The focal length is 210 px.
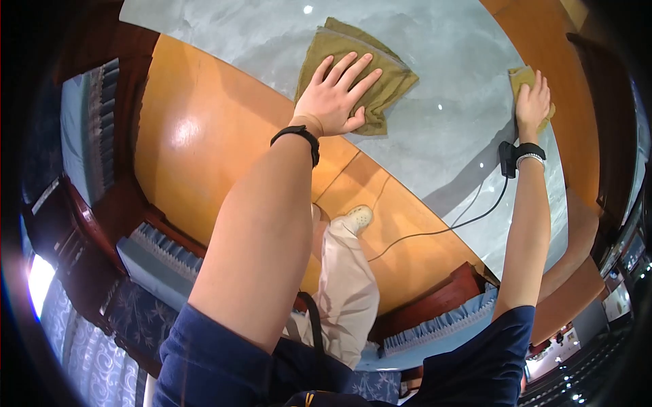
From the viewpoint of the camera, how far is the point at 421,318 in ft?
4.35

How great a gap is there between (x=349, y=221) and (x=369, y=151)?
62.4 cm

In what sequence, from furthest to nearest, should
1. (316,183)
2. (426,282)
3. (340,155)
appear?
1. (426,282)
2. (316,183)
3. (340,155)

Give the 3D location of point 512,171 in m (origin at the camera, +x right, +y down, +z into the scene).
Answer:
(0.326, -0.074, 0.292)

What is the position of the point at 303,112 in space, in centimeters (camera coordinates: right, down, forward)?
(-5.6, -15.0, 29.3)

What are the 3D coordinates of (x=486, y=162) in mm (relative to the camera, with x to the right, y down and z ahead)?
(307, -99, 352)

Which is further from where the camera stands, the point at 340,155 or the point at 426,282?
the point at 426,282

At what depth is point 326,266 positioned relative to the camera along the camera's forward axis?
0.84 meters

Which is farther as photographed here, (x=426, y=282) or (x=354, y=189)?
(x=426, y=282)

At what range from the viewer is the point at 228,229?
103 millimetres

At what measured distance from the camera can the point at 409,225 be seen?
3.438 ft

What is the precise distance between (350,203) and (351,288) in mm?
429

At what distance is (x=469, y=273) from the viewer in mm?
1208

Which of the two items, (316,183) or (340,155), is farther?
(316,183)

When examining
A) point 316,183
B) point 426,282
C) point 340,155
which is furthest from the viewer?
point 426,282

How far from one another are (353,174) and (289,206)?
76.8 cm

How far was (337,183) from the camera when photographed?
91.0 centimetres

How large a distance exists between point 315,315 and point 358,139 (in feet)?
1.46

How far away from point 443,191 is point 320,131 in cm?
27.6

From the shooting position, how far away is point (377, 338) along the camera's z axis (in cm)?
145.5

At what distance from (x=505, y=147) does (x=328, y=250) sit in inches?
29.54

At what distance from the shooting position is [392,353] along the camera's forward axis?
1.29 m

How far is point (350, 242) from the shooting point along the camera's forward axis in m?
0.89
